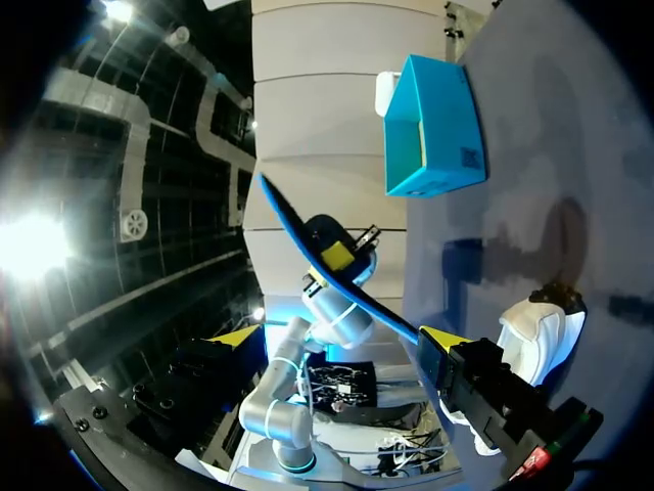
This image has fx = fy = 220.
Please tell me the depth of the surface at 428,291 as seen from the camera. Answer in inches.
26.5 inches

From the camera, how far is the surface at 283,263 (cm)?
189.4 centimeters

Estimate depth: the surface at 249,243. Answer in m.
1.780 meters

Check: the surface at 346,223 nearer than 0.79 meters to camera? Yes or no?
no

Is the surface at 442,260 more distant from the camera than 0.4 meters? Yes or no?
yes

